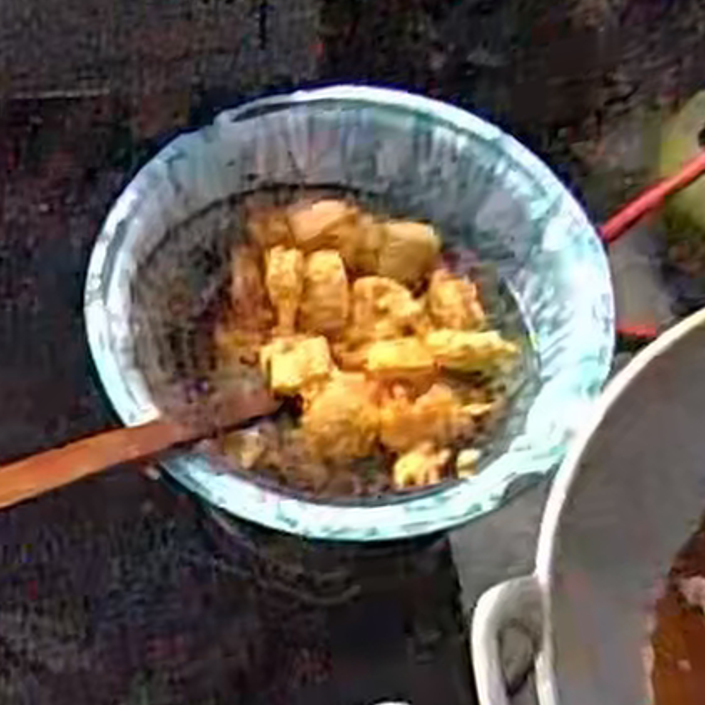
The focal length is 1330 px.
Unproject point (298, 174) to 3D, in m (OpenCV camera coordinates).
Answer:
(-0.048, -0.158, 1.178)

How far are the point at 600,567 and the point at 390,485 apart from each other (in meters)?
0.220

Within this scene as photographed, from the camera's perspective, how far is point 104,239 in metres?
1.060

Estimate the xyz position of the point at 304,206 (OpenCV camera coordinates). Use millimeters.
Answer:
(-42, -130, 1181)

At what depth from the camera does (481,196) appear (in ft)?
3.815

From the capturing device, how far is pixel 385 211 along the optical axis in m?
1.184

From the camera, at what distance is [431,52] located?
5.846ft

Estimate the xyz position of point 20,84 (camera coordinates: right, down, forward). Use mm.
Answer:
(-368, -298, 1432)

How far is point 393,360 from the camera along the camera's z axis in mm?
1140

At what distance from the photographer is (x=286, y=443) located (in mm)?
1097

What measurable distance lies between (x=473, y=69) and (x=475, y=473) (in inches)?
35.13

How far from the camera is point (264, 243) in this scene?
1186 millimetres

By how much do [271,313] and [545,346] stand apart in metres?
0.225

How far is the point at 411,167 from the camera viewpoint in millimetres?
1171

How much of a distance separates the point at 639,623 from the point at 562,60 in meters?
1.048

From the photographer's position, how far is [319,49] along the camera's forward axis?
1.744m
